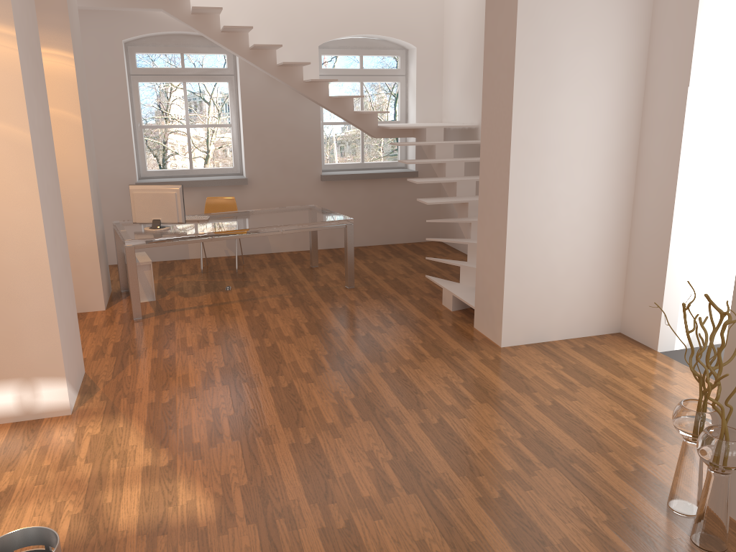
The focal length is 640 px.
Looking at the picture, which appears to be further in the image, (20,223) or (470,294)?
(470,294)

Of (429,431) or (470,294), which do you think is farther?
(470,294)

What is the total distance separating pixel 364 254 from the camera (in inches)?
326

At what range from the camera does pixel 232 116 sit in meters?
8.16

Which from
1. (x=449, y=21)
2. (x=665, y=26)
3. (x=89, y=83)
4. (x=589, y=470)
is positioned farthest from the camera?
(x=449, y=21)

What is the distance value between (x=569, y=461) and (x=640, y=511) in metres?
0.49

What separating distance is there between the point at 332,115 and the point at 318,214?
394cm

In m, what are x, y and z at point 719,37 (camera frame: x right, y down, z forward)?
(2.45, -1.66, 4.44)

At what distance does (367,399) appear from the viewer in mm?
4241

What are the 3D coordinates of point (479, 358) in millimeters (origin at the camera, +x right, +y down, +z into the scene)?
(853, 632, 4898)

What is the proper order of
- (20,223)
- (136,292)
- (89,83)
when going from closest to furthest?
(20,223)
(136,292)
(89,83)

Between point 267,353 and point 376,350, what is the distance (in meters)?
0.87

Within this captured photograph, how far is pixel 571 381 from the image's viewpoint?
448 centimetres

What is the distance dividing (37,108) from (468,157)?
525 cm

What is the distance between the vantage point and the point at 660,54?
4.71 m

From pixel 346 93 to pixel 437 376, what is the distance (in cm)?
682

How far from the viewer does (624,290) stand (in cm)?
532

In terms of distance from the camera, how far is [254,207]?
26.9 ft

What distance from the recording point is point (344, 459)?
3526 mm

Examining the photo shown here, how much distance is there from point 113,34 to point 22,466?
5.45 m

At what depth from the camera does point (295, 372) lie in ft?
15.3

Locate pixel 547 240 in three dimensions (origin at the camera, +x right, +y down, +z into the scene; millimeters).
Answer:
(1402, -278, 4983)

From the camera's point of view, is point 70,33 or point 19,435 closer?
point 19,435
